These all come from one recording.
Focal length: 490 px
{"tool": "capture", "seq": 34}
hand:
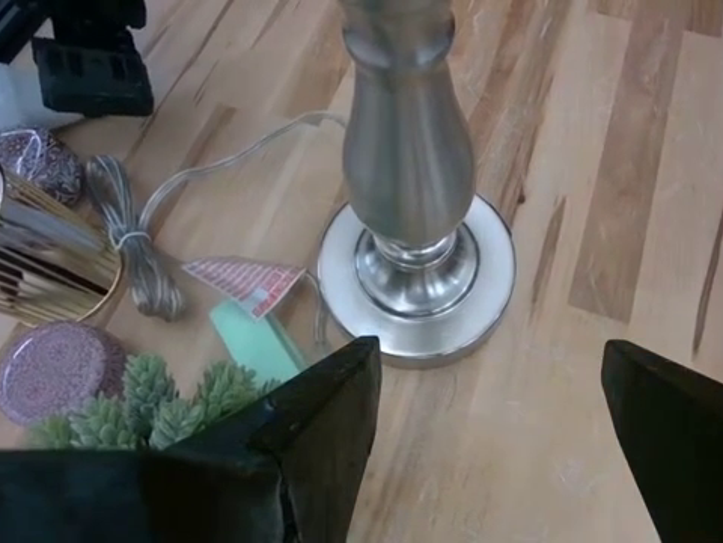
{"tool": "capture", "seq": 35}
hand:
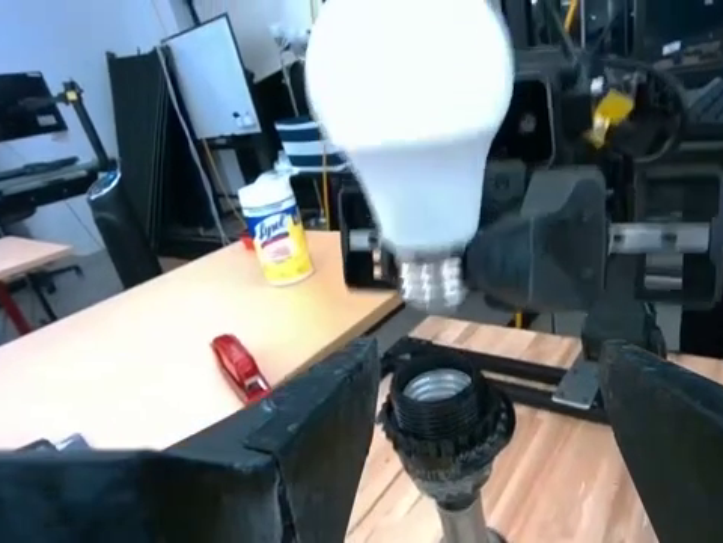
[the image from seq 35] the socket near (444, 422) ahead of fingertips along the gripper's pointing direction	1.1in
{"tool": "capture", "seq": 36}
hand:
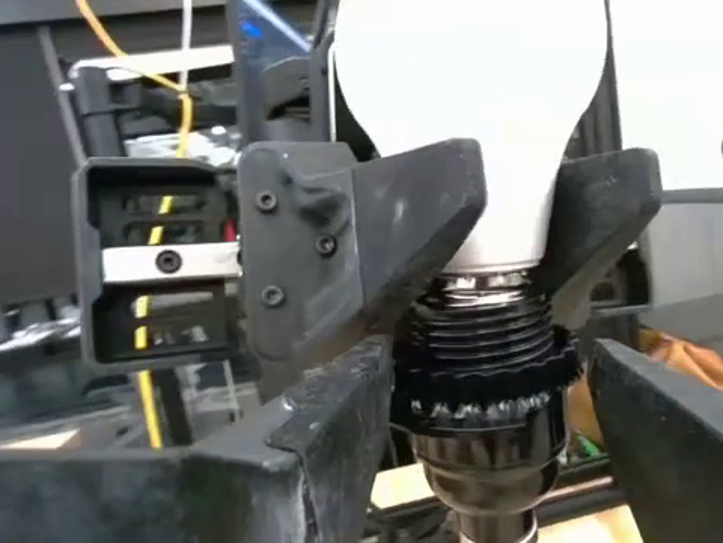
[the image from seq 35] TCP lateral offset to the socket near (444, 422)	Left 0.3in
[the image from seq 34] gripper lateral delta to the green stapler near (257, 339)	Left 5.0in
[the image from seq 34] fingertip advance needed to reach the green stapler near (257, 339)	7.5in
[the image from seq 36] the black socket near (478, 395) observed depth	4.1in
